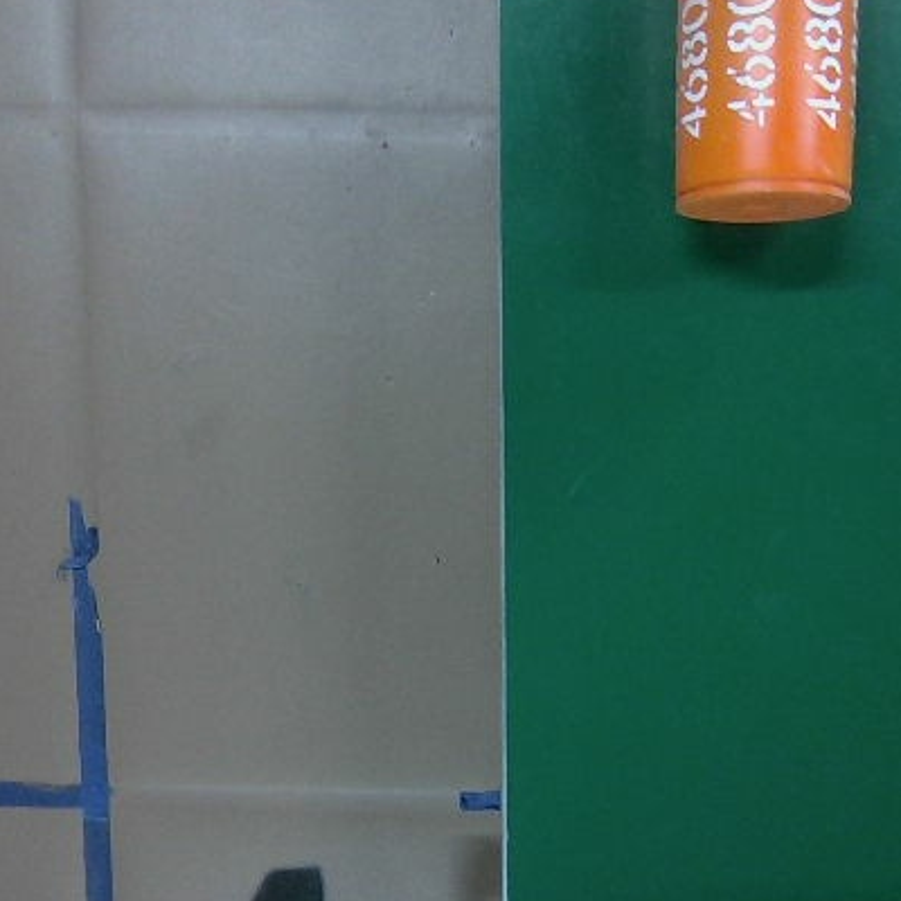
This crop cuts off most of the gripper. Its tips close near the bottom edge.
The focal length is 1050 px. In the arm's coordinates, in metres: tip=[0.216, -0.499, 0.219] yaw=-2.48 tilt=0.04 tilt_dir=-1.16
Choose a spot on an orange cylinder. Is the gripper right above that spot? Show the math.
Orange cylinder: at (764, 39)
Going straight down, the gripper lands at: (598, 668)
Error right in the image ≈ 0.042 m
Error up in the image ≈ 0.164 m
Image right, in the arm's axes = (cos(yaw), sin(yaw)) = (cos(-2.48), sin(-2.48)) = (-0.789, -0.614)
Image up, in the arm's axes = (-sin(yaw), cos(yaw)) = (0.614, -0.789)
Move = error right × image right + error up × image up = 0.042 × (-0.789, -0.614) + 0.164 × (0.614, -0.789) = (0.068, -0.155) m
Goal = tip + move = (0.216, -0.499) + (0.068, -0.155) = (0.284, -0.654) m
Length of the move = √(0.068² + (-0.155)²) = 0.169 m
Lined up (within 0.02 m)? 0.169 ≥ 0.02, so no
